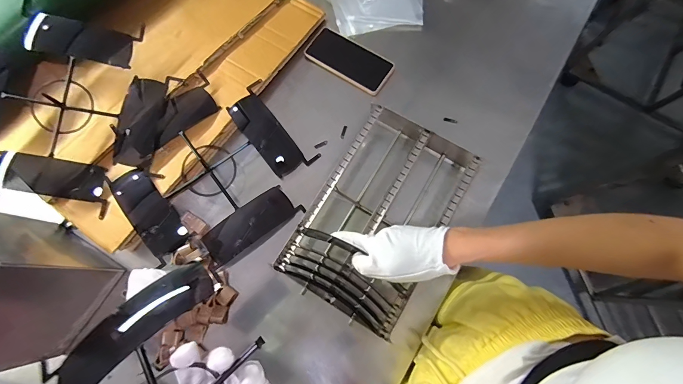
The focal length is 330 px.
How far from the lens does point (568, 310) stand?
1.254ft

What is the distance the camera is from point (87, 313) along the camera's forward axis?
528mm

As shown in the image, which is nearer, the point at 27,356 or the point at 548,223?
the point at 548,223

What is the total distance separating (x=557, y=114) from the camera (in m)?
1.566

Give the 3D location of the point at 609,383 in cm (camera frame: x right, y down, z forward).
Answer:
(16.3, 11.7, 20.4)

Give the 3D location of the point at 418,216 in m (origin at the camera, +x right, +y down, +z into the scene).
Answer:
(0.132, 0.041, 0.570)

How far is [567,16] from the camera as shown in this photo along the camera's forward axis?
68.0 cm

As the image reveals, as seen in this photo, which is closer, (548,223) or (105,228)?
(548,223)

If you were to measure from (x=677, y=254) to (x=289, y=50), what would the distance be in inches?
23.87

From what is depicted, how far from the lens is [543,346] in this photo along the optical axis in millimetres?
330

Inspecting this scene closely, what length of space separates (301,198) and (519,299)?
0.349 metres

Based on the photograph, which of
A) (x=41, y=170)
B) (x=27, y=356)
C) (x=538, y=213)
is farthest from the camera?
(x=538, y=213)

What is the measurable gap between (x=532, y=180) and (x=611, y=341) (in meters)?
1.207

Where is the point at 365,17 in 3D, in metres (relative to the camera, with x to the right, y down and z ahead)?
(0.046, -0.339, 0.649)

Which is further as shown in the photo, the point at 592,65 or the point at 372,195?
the point at 592,65

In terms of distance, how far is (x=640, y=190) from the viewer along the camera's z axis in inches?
49.41

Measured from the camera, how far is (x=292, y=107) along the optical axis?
613mm

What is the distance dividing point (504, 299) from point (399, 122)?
1.059ft

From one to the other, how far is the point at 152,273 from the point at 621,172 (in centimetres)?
196.1

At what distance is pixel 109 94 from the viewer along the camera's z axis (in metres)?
0.614

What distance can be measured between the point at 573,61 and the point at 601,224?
1.521 meters

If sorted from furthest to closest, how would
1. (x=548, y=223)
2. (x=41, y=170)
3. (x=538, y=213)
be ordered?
(x=538, y=213), (x=41, y=170), (x=548, y=223)

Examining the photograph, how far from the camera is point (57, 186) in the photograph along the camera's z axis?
577mm
